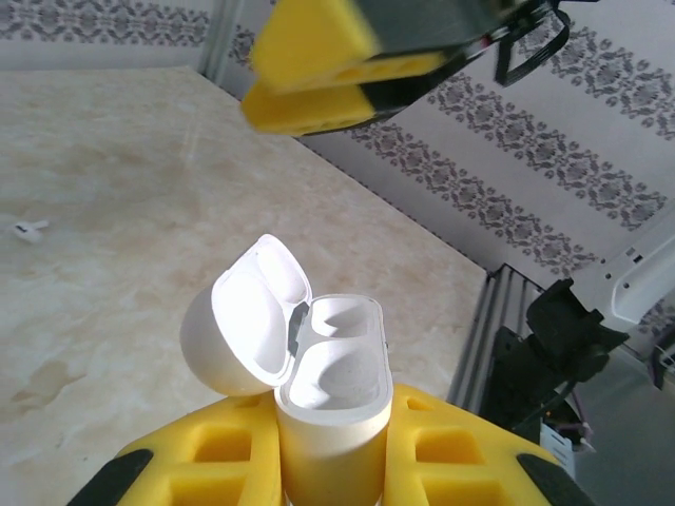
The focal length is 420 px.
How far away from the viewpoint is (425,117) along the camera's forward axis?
745 mm

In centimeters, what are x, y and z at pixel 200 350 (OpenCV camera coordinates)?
(-2.2, 1.6, 7.1)

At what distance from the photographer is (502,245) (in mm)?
771

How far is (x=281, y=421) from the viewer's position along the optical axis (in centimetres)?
7.0

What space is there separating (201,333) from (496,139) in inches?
29.02

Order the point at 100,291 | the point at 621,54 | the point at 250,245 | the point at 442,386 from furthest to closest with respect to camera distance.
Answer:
the point at 621,54
the point at 250,245
the point at 442,386
the point at 100,291

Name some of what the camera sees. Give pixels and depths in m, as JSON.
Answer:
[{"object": "charging case", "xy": [332, 407], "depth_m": 0.074}, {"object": "earbud", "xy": [26, 228], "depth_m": 0.377}]

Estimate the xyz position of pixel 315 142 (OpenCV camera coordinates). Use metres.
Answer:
(-0.030, -0.235, 0.861)

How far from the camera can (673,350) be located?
68.3 cm

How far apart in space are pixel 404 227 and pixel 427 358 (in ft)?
0.937

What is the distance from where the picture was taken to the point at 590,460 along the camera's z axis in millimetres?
482

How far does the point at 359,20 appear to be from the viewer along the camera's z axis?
121 mm

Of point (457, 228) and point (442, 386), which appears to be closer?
point (442, 386)

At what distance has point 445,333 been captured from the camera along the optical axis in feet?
1.774

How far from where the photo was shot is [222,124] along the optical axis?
0.710 m

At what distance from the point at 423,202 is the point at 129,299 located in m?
0.583

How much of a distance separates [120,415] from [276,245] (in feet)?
0.856

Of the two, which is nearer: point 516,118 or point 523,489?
point 523,489
